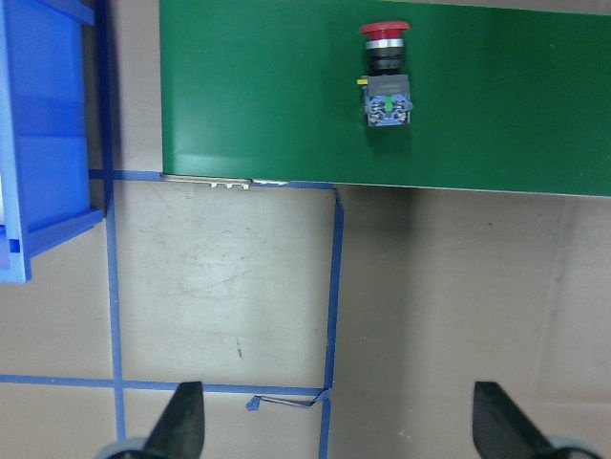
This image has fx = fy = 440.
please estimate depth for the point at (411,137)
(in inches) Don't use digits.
Fifteen inches
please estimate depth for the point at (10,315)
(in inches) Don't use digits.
Nineteen inches
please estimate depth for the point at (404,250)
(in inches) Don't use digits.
Nineteen inches
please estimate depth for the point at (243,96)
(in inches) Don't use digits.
Fifteen inches
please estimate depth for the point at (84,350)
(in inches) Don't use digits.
Twenty inches
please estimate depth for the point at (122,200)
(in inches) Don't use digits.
Eighteen inches
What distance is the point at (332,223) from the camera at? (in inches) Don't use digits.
Eighteen inches
